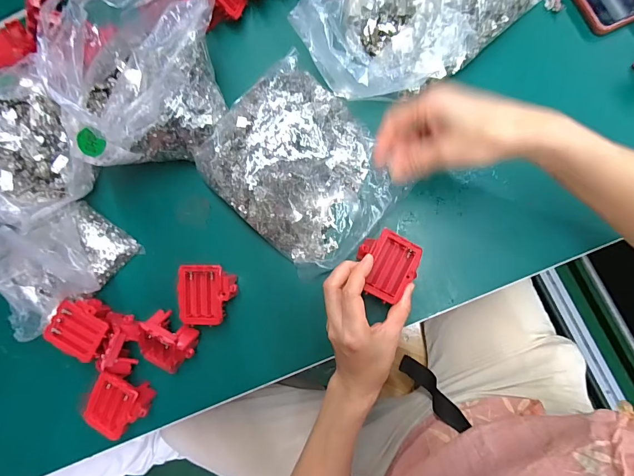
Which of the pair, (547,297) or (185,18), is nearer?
(185,18)

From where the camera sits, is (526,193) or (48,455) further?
(48,455)

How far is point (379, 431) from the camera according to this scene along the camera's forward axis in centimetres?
49.7

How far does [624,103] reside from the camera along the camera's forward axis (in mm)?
397

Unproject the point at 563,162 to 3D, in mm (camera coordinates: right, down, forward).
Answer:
(186, -57, 270)

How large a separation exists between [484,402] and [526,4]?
455 mm

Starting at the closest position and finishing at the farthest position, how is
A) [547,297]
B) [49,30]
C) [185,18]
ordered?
[49,30] → [185,18] → [547,297]

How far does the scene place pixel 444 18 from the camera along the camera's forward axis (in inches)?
14.75

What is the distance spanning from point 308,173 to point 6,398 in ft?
1.586

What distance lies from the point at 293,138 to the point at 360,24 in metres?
0.161

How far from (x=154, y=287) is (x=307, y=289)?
0.195 meters

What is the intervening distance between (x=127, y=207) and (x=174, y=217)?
6.6cm

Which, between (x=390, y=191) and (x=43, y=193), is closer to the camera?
(x=390, y=191)

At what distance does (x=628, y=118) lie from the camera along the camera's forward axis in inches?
15.67

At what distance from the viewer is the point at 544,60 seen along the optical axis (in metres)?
0.409

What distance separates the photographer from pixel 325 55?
0.369 metres

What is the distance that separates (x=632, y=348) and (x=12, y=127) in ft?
4.278

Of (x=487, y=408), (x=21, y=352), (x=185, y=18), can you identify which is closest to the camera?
(x=185, y=18)

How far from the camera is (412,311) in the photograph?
0.394 meters

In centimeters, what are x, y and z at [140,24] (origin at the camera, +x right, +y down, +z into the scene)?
(-19.0, -23.0, 38.5)

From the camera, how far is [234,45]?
473 millimetres

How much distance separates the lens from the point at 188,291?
399 millimetres

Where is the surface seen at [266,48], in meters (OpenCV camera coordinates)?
(-0.067, -0.250, 0.472)
